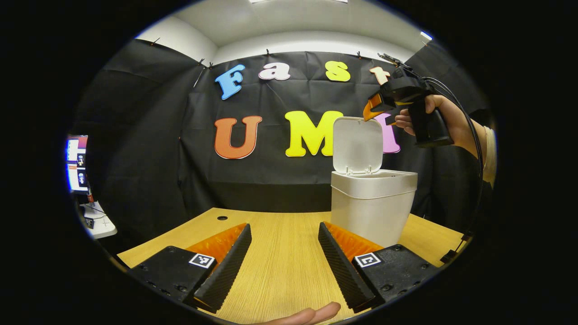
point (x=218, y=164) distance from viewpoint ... 778 millimetres
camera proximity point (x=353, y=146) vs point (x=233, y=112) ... Point (x=353, y=146)
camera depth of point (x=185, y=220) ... 726 millimetres
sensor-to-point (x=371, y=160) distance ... 406 millimetres
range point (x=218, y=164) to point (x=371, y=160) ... 769 millimetres
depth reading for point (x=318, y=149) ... 756 millimetres
